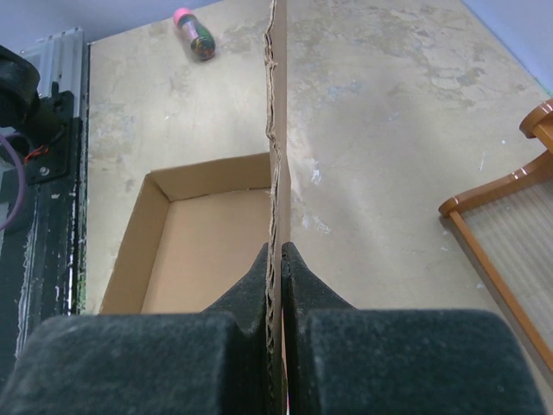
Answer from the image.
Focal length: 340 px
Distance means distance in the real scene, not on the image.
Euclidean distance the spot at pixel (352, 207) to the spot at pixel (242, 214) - 148mm
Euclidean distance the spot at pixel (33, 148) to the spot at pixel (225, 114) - 331mm
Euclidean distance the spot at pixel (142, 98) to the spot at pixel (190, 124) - 125mm
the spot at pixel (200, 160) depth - 524mm
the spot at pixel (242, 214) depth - 467mm
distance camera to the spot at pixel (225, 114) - 560mm
